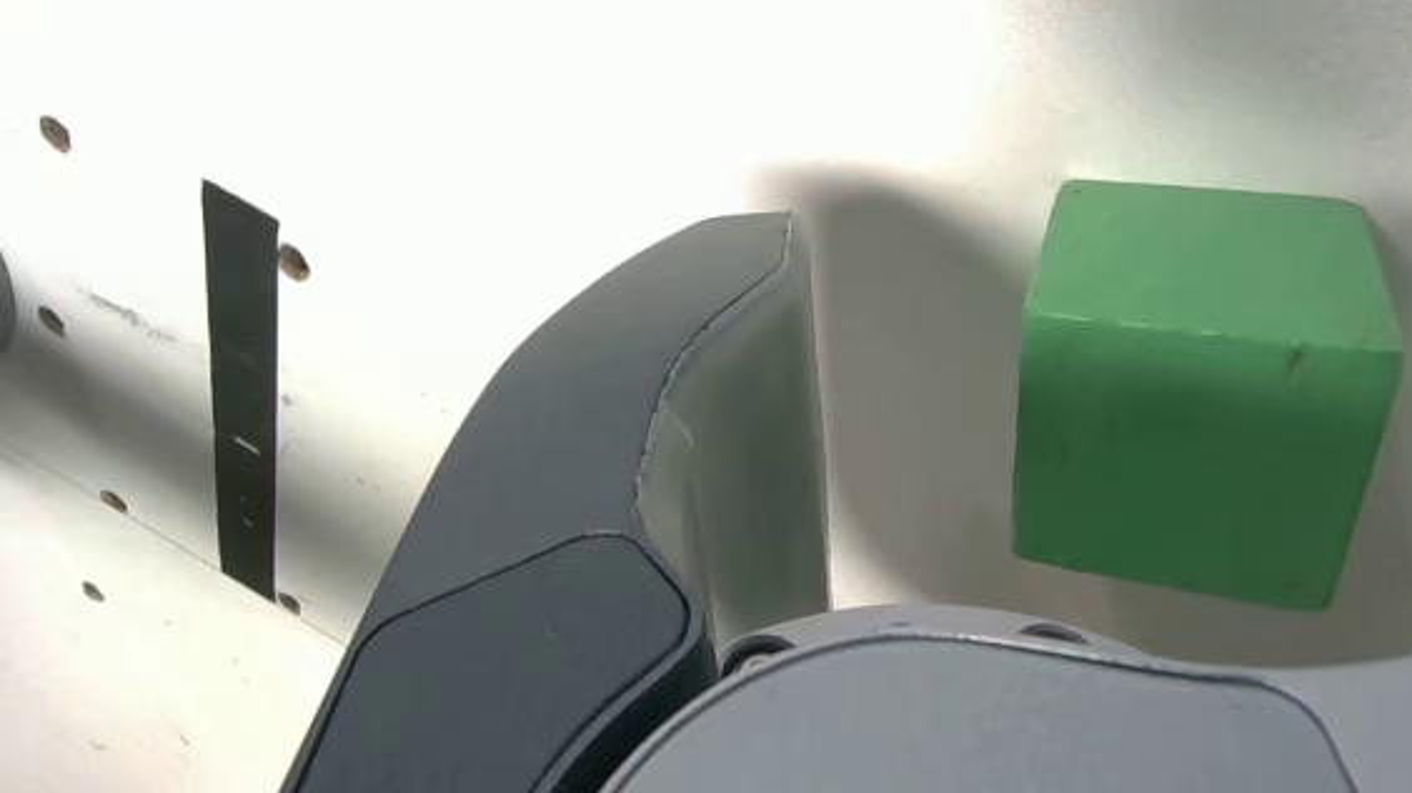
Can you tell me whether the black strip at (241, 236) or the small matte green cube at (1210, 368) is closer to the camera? The small matte green cube
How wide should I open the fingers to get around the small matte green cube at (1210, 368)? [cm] 3.9 centimetres
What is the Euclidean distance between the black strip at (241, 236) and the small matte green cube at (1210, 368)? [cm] 20.1 centimetres
